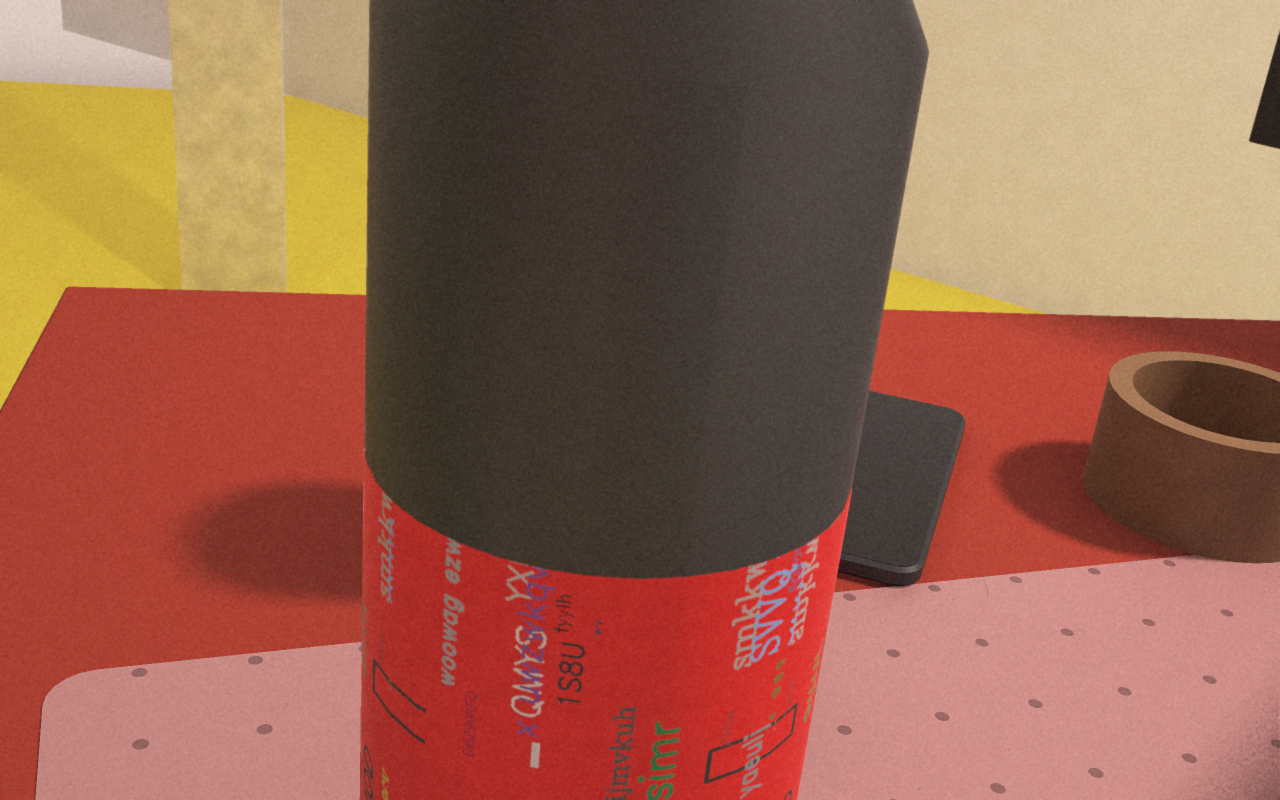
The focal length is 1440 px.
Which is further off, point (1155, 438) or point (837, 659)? Point (1155, 438).
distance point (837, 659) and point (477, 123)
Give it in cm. 31.7cm.
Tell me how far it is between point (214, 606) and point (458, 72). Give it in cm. 31.8cm.
